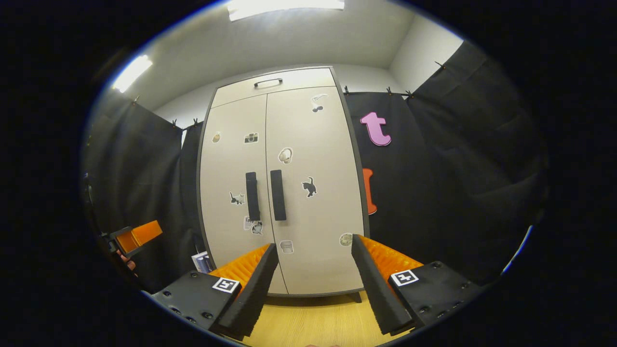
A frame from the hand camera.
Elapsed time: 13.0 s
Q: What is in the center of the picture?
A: It is a tall, pale cabinet with two closed doors.
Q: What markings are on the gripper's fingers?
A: Each has a small black-and-white square marker.
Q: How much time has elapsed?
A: 13.0 seconds have elapsed.
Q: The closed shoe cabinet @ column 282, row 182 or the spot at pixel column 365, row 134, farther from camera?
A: The spot at pixel column 365, row 134.
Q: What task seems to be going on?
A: Reaching toward a cabinet, perhaps to open it.
